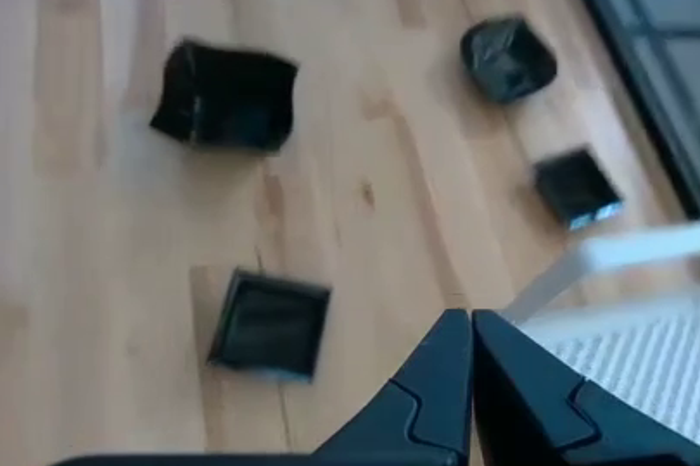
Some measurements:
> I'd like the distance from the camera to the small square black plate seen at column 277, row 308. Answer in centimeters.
35.3 cm
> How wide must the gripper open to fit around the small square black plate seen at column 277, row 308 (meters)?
0.060 m
